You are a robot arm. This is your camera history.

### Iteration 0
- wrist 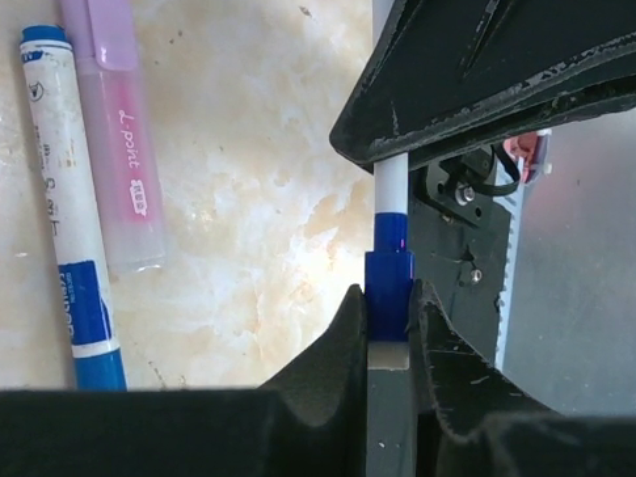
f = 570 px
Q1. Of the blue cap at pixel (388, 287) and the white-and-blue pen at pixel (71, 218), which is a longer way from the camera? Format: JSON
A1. {"result": "white-and-blue pen"}

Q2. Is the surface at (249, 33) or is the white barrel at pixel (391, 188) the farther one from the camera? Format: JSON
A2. {"result": "surface at (249, 33)"}

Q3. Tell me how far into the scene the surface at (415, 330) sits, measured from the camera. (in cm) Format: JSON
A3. {"result_cm": 11.9}


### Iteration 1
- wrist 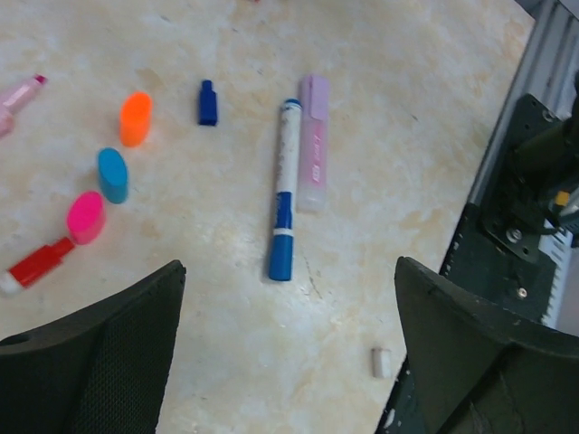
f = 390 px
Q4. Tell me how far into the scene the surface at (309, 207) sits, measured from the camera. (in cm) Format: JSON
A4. {"result_cm": 29.6}


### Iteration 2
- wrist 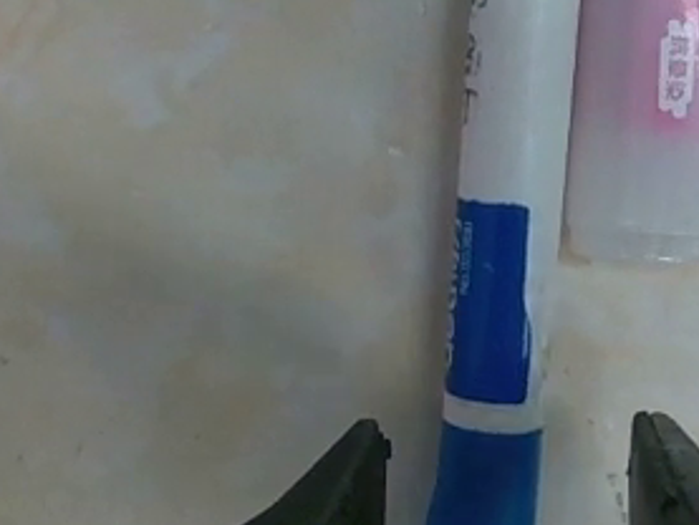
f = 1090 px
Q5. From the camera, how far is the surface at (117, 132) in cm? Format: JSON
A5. {"result_cm": 15.9}

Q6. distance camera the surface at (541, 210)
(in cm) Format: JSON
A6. {"result_cm": 14.8}

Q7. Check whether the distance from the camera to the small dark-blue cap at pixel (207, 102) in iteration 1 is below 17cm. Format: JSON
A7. {"result": false}

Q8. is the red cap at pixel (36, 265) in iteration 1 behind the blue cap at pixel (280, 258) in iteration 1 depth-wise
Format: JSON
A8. {"result": false}

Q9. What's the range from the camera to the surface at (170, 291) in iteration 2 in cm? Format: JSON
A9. {"result_cm": 16.2}

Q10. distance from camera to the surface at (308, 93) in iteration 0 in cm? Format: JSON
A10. {"result_cm": 29.1}

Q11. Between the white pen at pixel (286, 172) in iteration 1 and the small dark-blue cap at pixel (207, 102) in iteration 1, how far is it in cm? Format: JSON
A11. {"result_cm": 7.6}

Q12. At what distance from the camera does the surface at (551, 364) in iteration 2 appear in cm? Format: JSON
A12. {"result_cm": 16.5}

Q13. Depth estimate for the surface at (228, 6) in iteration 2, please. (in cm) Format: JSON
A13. {"result_cm": 15.7}

